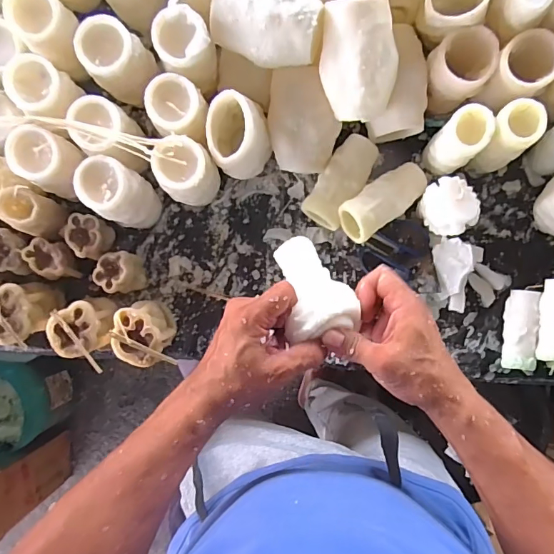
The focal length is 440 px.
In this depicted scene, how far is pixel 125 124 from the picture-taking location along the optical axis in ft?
1.71

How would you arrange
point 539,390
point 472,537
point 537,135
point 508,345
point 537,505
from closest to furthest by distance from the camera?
point 537,505
point 472,537
point 537,135
point 508,345
point 539,390

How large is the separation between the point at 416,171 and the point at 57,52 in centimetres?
43.9

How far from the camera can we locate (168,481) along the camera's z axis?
35.6cm

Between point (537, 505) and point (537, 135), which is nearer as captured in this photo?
point (537, 505)

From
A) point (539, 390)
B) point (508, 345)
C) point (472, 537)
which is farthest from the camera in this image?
point (539, 390)

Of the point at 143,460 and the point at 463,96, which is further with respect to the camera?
the point at 463,96

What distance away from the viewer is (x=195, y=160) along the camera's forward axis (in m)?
0.50

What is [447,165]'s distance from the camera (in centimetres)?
52.9

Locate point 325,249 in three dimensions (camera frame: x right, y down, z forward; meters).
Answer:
(0.067, -0.035, 0.600)

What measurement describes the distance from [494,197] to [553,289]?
14.2 centimetres

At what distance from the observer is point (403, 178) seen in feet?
1.81

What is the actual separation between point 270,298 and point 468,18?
0.38m

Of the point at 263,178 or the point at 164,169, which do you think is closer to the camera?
the point at 164,169

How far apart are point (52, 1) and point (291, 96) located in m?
0.27

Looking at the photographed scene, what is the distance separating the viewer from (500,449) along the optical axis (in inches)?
13.41

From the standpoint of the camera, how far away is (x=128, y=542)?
0.33 metres

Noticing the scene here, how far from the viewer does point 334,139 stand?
56.9 centimetres

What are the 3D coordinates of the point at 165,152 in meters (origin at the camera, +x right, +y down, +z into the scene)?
(-0.120, -0.133, 0.507)

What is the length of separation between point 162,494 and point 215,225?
1.173ft

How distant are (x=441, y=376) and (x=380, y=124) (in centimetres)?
32.7

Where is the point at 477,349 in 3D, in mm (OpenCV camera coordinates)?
(267, 97, 573)

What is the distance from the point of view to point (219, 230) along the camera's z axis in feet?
2.00
